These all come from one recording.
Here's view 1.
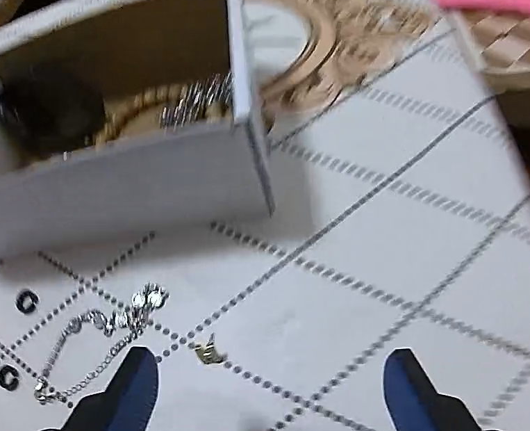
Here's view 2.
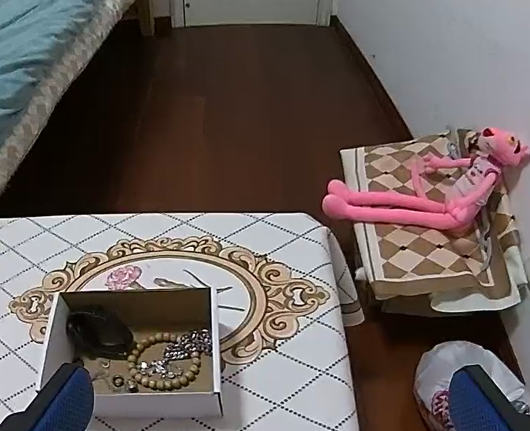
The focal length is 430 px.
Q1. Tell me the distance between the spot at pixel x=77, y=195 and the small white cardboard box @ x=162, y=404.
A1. About 1.099m.

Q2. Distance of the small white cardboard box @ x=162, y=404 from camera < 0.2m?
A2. Nope.

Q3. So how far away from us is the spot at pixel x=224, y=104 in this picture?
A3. The depth is 1.728m.

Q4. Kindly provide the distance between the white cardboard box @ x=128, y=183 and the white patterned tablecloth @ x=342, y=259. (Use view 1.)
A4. About 0.103m apart.

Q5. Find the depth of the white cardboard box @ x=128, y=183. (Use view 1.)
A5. 0.180m.

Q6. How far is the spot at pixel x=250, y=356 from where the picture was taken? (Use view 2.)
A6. It's 0.463m away.

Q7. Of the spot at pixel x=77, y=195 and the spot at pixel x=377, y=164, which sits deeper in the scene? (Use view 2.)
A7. The spot at pixel x=77, y=195, by depth.

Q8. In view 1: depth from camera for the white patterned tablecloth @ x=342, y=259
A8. The depth is 0.197m.

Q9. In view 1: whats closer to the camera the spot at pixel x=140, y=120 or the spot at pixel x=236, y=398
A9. The spot at pixel x=236, y=398 sits closer.

